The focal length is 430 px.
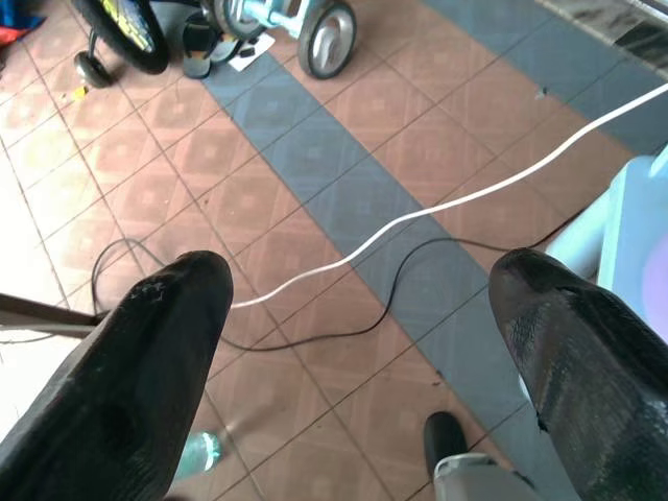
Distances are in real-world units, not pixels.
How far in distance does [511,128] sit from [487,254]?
0.984 feet

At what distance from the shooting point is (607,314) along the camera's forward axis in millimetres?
65

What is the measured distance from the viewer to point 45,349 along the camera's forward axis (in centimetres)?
99.5

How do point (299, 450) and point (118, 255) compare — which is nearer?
point (299, 450)

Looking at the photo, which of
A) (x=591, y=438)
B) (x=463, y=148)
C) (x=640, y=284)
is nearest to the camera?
(x=591, y=438)

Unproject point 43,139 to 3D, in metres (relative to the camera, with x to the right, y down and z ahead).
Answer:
(-0.859, -0.327, 1.220)

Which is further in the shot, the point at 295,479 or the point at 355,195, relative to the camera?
the point at 355,195

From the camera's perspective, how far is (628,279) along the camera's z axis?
484mm

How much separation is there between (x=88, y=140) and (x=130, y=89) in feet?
0.627

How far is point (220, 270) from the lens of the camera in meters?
0.094

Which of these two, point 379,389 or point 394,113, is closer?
point 379,389

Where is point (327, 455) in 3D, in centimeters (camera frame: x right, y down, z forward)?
(-2.0, 38.0, 78.2)

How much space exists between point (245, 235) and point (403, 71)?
1.829 feet

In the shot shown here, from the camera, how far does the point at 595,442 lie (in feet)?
0.209

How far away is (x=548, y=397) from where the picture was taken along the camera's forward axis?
7.5cm

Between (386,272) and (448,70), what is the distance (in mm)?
526

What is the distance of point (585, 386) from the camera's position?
65 mm

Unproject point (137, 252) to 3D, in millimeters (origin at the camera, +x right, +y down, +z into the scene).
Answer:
(-488, 2, 1023)

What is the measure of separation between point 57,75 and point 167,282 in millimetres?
1583

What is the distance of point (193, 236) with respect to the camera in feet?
3.298

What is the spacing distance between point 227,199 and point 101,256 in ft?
1.136

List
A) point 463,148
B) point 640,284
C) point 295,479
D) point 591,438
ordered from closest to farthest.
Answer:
point 591,438 < point 640,284 < point 295,479 < point 463,148

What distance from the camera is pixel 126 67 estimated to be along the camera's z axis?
124.4 cm
